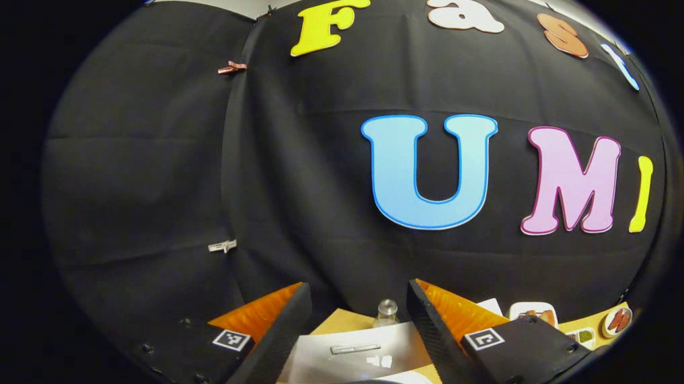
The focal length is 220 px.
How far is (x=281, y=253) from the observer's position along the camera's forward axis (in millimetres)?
675

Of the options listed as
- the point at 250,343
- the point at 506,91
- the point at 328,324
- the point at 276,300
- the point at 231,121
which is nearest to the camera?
the point at 250,343

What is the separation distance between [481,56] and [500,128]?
0.231 m

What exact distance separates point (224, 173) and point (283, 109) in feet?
1.059

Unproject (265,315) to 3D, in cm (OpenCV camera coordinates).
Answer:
(-4.5, 7.9, 9.8)

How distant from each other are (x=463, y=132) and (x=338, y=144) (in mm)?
315

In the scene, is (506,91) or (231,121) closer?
(506,91)

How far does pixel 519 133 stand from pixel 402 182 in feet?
1.070

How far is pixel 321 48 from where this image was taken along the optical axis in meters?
0.533

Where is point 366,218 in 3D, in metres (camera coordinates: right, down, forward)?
(0.063, 0.077, 0.542)

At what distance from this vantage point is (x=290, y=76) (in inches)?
23.39

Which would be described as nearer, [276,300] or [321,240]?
[276,300]

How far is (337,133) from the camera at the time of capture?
55.1 centimetres

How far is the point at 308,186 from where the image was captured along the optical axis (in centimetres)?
60.0

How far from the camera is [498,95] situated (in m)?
0.361

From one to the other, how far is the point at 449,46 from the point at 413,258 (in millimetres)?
648

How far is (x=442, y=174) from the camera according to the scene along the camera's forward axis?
1.482ft

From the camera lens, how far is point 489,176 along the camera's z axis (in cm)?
40.3

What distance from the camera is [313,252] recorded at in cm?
62.1

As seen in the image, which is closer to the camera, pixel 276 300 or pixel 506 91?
pixel 276 300

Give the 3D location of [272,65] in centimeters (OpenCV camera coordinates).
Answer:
(-26.0, -51.5, 61.9)

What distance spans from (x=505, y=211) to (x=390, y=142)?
33.6 cm

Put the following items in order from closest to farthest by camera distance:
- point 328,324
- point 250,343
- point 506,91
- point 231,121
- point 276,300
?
1. point 250,343
2. point 276,300
3. point 506,91
4. point 328,324
5. point 231,121
